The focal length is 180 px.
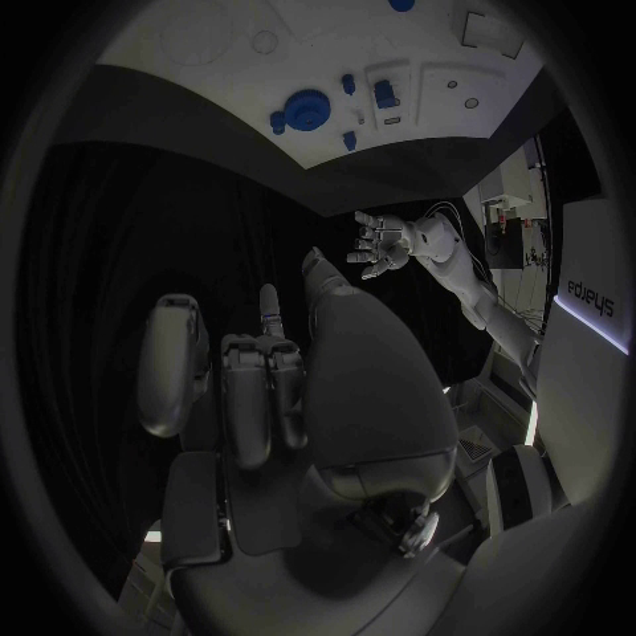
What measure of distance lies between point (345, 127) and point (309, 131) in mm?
58

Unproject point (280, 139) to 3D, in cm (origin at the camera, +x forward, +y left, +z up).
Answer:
(23.2, 5.5, 23.3)

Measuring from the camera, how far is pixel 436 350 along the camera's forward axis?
112.7 centimetres

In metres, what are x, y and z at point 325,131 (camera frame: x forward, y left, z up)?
(0.229, -0.018, 0.243)

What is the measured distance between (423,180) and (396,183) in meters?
0.082

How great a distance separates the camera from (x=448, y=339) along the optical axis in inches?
43.56

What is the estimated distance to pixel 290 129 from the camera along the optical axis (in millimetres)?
212

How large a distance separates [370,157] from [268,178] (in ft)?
0.764

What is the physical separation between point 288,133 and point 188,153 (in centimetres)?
16.3

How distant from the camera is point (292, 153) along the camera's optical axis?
273 millimetres

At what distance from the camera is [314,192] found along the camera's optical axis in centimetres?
48.6

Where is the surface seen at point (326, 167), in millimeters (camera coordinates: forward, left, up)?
(350, -29, 275)

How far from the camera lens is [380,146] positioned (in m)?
0.270

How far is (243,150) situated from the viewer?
0.238m

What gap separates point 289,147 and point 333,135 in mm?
78

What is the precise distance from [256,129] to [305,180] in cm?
23.0

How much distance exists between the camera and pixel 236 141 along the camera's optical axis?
0.211m

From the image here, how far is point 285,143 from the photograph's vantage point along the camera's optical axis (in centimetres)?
24.4
